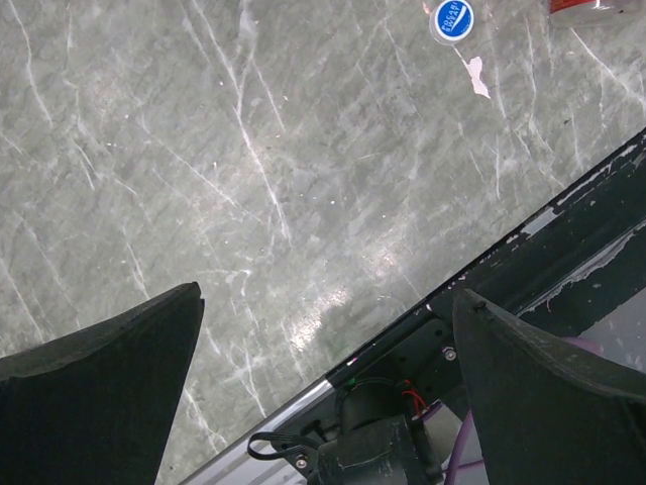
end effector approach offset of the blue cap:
247 mm
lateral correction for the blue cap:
Right
